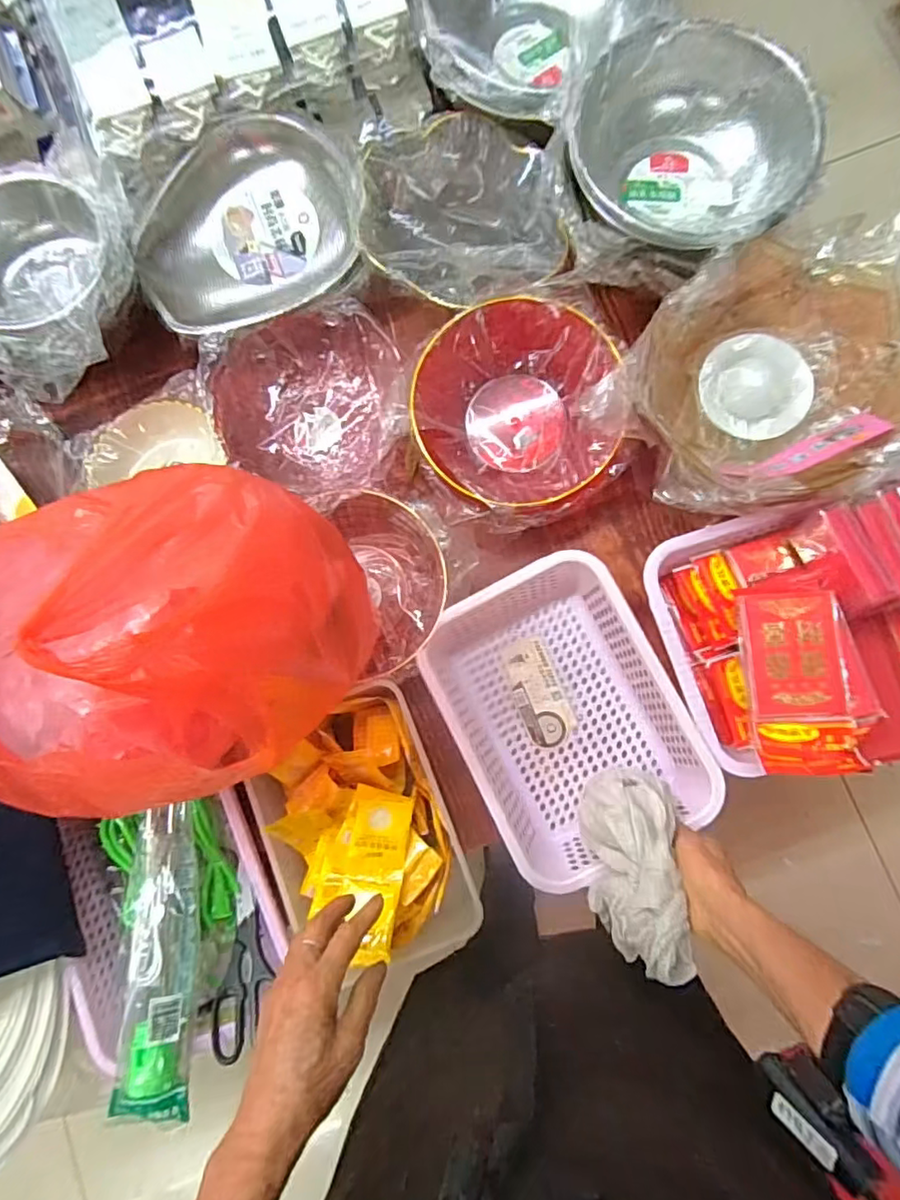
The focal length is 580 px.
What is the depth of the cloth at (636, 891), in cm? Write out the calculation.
Opposite edges: (621, 769), (648, 979)
True span ≈ 19.5 cm
Span in the image = √((648 - 621)² + (979 - 769)²) = 212 px
Depth = focal length · true span / span in the image = 580 · 19.5 / 212 = 53.3 cm
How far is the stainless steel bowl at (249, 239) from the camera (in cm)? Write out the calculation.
Opposite edges: (136, 239), (359, 239)
True span ≈ 27.4 cm
Span in the image = 359 - 136 = 223 px
Depth = focal length · true span / span in the image = 580 · 27.4 / 223 = 71.3 cm
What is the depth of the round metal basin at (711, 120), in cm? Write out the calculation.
Opposite edges: (566, 133), (826, 133)
True span ≈ 28.1 cm
Span in the image = 826 - 566 = 260 px
Depth = focal length · true span / span in the image = 580 · 28.1 / 260 = 62.7 cm
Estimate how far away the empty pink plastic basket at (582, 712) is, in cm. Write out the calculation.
Opposite edges: (555, 552), (700, 829)
True span ≈ 34.2 cm
Span in the image = √((700 - 555)² + (829 - 552)²) = 313 px
Depth = focal length · true span / span in the image = 580 · 34.2 / 313 = 63.4 cm
